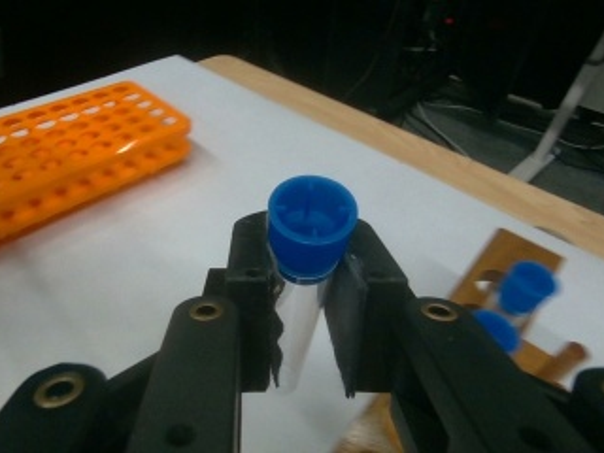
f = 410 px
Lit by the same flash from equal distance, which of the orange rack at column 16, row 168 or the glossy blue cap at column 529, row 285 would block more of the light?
the orange rack
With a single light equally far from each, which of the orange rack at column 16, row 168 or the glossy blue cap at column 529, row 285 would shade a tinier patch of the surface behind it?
the glossy blue cap
